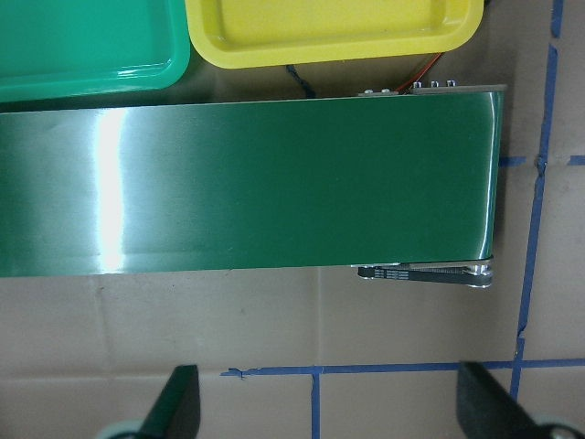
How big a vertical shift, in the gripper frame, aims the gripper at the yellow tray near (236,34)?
212 millimetres up.
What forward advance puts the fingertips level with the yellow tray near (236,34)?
264 millimetres.
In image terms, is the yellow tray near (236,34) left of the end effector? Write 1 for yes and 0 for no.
1
